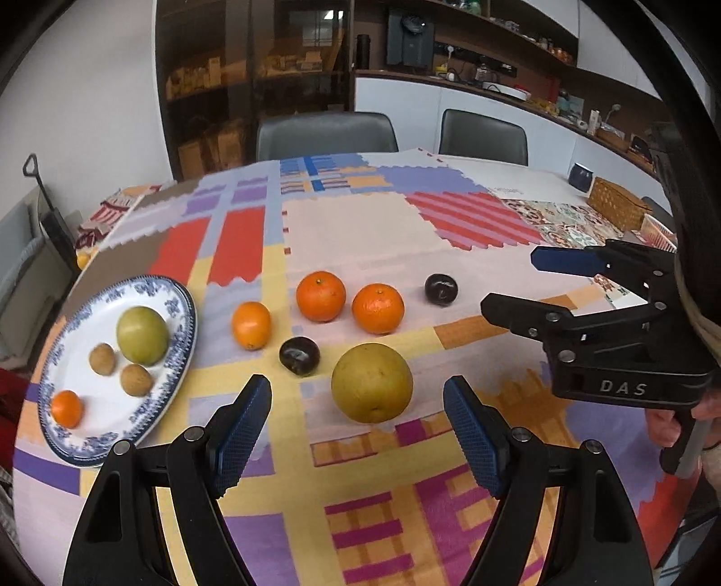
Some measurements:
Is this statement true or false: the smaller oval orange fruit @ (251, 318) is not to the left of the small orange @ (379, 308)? False.
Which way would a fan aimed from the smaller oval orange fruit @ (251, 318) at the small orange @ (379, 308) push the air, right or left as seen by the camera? Right.
